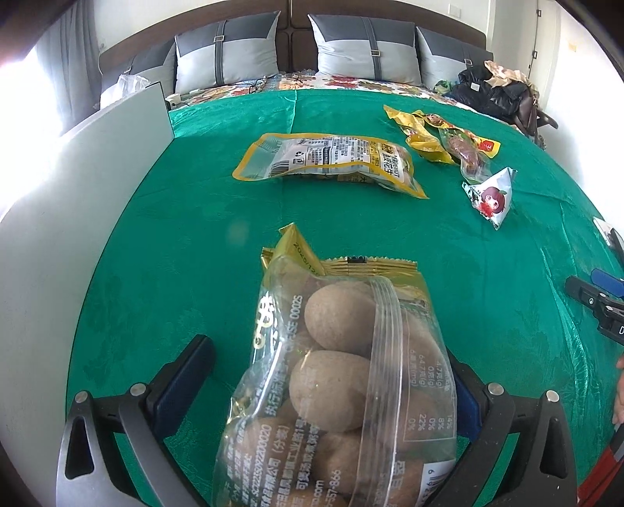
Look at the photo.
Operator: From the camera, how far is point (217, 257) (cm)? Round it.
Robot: 14 cm
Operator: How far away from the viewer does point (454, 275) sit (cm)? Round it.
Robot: 14 cm
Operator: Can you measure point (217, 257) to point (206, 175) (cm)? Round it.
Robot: 11 cm
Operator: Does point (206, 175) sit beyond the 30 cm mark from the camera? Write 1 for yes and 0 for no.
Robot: 0
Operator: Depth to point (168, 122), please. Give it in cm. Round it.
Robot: 26 cm
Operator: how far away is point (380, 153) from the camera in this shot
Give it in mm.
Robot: 180 mm
